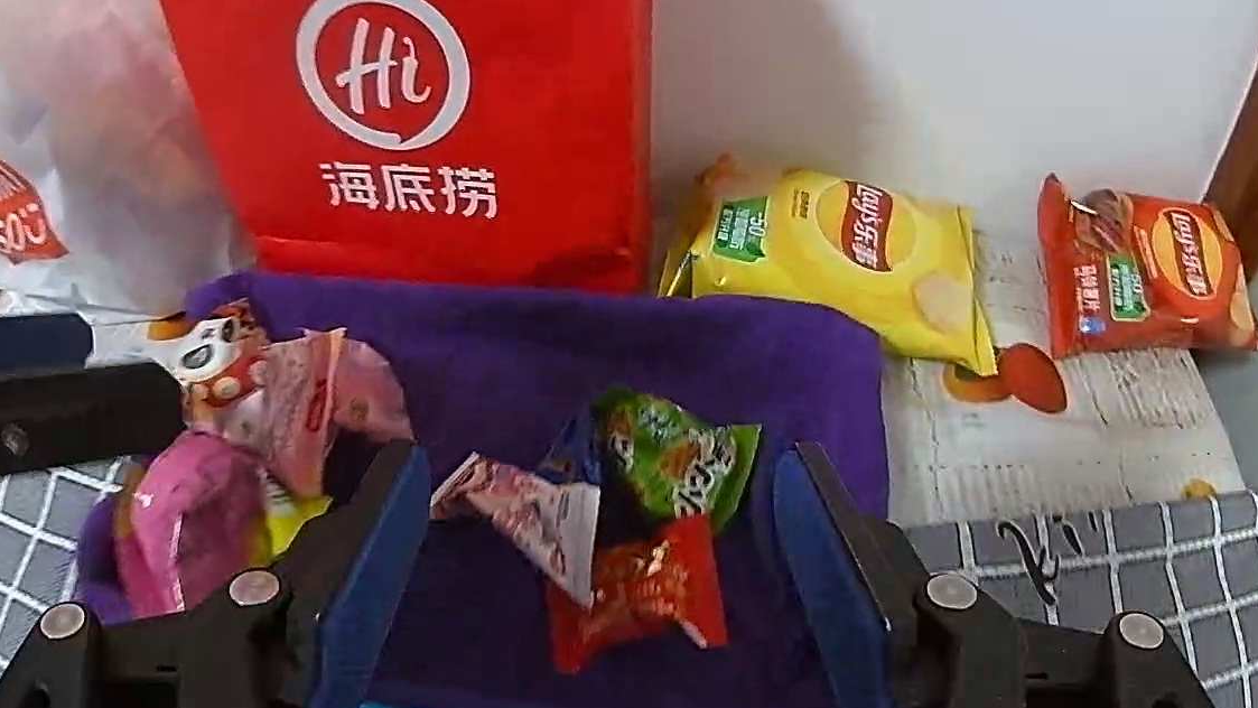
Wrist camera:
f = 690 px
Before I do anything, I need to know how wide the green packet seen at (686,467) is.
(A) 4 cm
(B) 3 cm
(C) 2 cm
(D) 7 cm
A
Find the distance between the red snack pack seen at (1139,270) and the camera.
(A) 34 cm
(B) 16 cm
A
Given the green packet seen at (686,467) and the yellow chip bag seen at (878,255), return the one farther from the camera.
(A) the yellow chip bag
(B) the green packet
A
